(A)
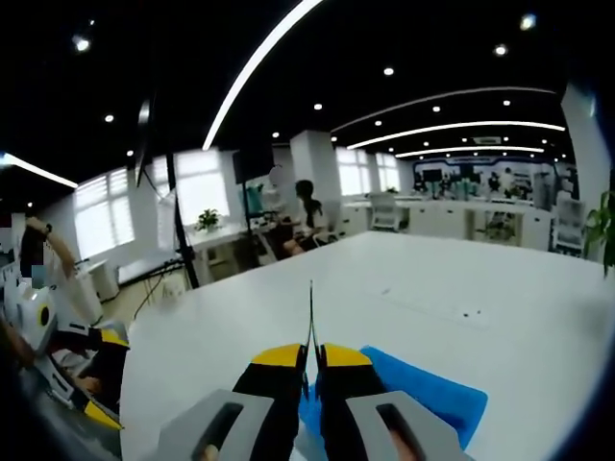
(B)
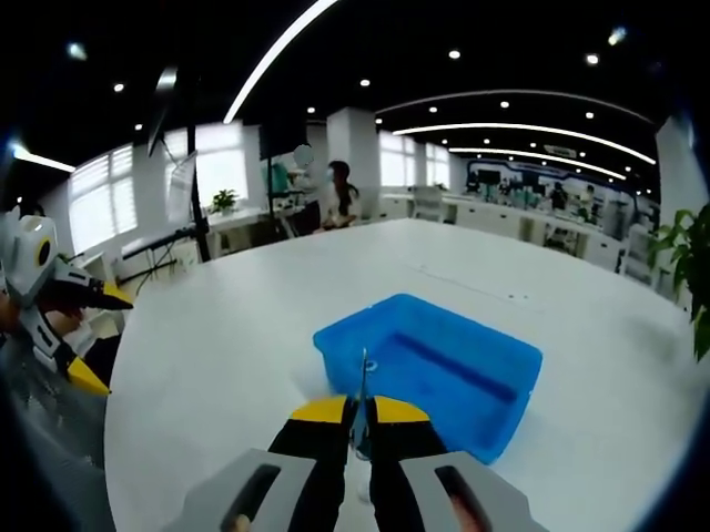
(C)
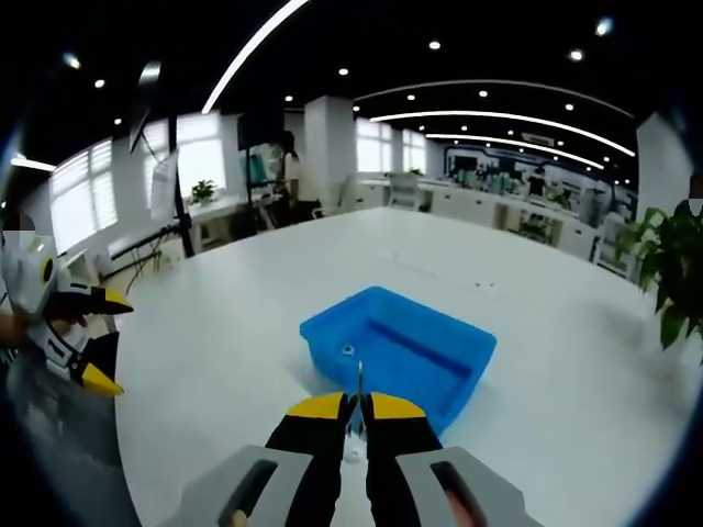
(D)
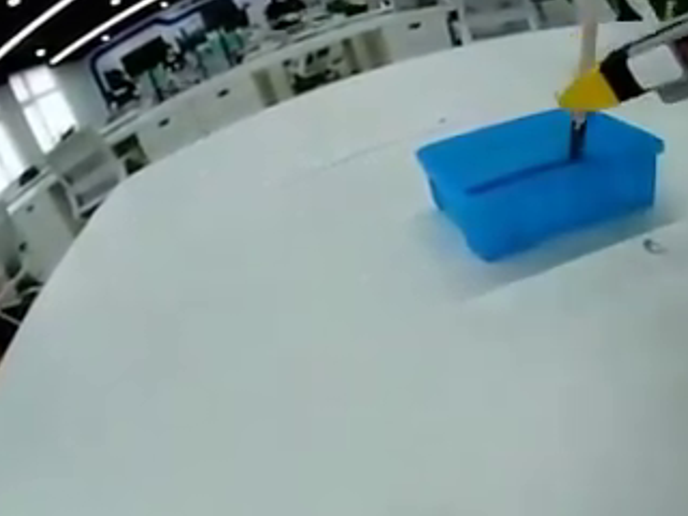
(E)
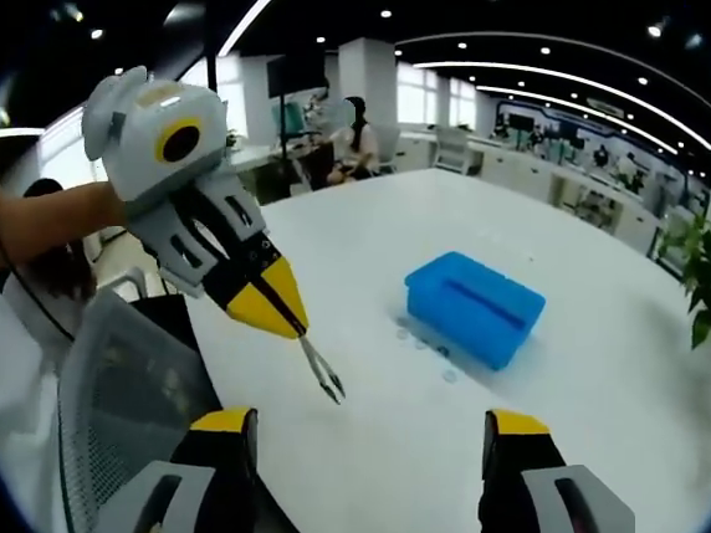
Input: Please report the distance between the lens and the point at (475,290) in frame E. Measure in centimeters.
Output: about 37 cm
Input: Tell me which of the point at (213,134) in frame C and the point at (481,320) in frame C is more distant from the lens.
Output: the point at (213,134) in frame C
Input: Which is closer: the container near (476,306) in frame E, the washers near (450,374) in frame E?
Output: the washers
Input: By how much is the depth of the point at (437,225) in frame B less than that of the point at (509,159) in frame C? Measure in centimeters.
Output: 294 cm
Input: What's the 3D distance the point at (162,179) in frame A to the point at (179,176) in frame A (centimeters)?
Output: about 38 cm
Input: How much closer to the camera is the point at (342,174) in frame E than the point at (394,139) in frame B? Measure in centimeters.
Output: 261 cm
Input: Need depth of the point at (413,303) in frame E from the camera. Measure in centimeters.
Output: about 34 cm
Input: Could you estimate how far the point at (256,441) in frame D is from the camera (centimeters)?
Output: about 24 cm
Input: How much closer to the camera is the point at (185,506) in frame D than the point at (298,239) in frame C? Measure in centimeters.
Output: 45 cm
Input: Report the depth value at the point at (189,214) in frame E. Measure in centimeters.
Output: about 14 cm
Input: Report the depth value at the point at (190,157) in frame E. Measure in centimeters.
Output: about 11 cm
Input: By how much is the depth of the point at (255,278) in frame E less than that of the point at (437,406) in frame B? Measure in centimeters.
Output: 2 cm
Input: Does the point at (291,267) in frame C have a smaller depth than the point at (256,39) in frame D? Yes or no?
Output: yes
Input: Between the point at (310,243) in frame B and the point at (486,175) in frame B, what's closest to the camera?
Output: the point at (310,243) in frame B
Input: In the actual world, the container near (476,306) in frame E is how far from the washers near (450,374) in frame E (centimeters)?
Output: about 13 cm
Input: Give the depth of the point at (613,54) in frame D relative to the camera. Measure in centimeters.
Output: about 22 cm
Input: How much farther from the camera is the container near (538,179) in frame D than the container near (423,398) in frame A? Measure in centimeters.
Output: 12 cm
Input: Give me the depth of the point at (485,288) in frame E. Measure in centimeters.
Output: about 36 cm
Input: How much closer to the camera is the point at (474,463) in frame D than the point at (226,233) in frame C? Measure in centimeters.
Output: 247 cm
